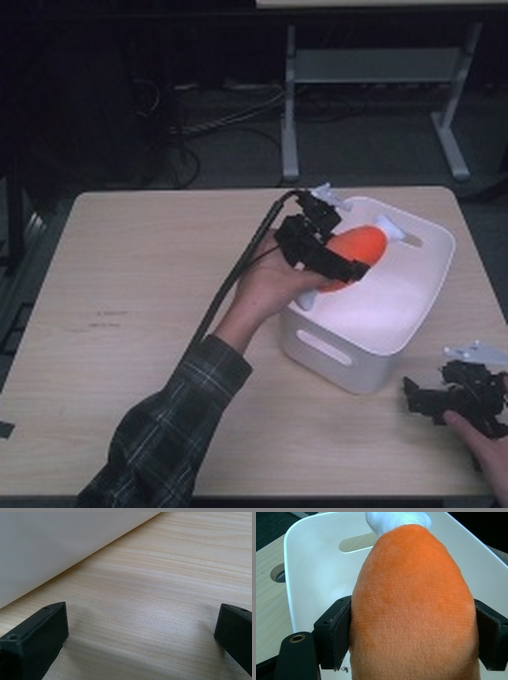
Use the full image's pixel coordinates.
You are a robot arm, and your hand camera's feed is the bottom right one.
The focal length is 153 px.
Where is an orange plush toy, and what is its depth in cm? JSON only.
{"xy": [413, 610], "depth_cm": 6.5}
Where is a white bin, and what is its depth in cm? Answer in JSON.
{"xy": [315, 561], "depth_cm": 19.1}
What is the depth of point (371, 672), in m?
0.062
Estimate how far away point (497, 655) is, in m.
0.068
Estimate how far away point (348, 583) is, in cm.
26.4
